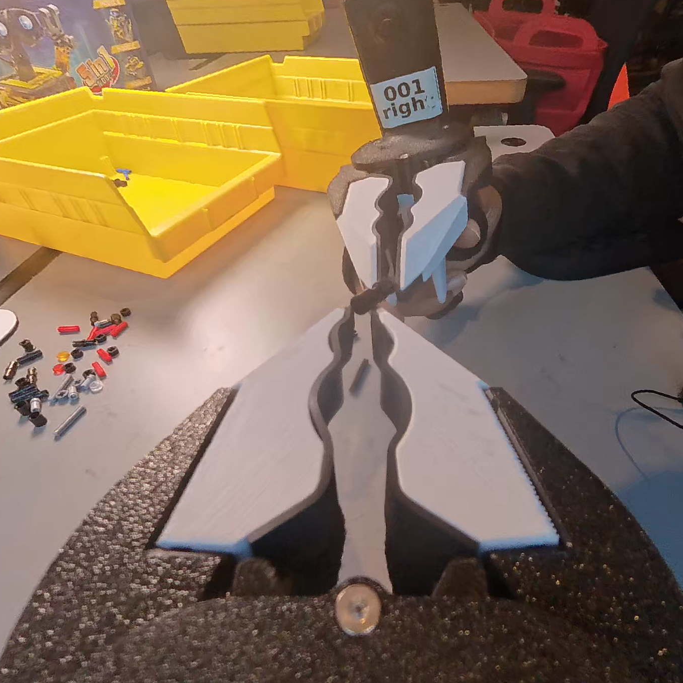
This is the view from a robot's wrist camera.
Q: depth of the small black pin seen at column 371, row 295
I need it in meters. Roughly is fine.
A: 0.16 meters
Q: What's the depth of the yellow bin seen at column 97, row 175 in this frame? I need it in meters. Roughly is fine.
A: 0.32 meters
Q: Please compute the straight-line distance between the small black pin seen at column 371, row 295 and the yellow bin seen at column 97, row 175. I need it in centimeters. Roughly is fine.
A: 27 centimeters
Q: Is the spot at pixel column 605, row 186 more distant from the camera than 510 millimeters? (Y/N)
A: N
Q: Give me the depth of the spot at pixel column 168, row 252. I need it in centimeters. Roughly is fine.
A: 37 centimeters
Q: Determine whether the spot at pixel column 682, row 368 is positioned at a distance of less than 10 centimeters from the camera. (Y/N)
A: N
